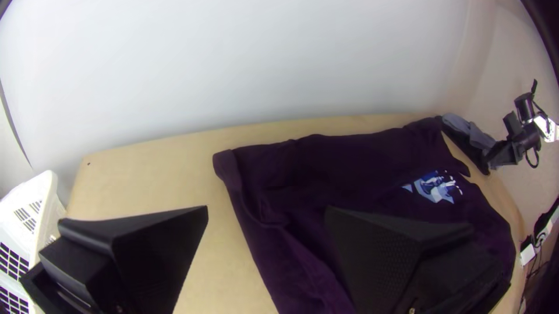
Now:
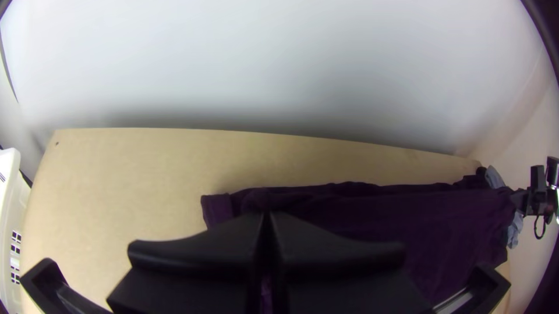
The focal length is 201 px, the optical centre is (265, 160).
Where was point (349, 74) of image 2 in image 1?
[293, 76]
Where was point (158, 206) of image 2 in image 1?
[184, 176]
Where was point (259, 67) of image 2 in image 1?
[228, 87]
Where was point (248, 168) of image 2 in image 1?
[237, 145]
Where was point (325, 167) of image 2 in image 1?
[288, 136]
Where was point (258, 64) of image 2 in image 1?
[227, 85]
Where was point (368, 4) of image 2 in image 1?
[291, 23]
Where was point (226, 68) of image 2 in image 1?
[207, 93]
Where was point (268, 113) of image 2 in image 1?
[243, 120]
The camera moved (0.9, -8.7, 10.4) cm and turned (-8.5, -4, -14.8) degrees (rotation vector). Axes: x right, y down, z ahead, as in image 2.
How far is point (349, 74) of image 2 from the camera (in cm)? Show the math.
Same point in image 1: (293, 76)
Lens distortion: too large to triangulate
Depth by eye ≈ 29.6 cm
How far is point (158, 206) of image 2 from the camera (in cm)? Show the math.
Same point in image 1: (184, 176)
Lens distortion: too large to triangulate
Depth by eye ≈ 16.5 cm
